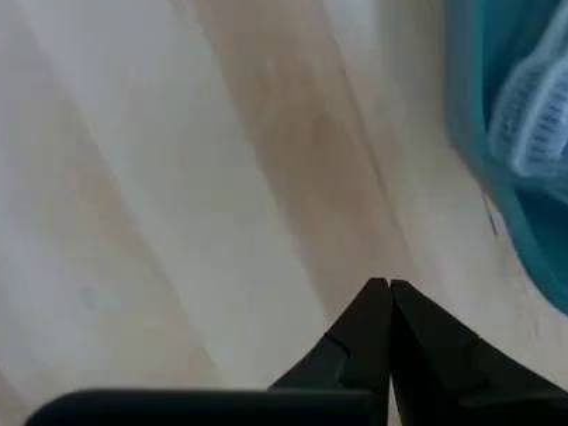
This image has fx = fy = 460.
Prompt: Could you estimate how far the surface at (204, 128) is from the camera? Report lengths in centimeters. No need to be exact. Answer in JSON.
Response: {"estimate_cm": 14}

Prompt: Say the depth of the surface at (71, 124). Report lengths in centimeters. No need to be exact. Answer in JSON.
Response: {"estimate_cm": 15}

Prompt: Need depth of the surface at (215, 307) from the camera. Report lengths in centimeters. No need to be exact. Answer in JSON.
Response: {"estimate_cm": 16}

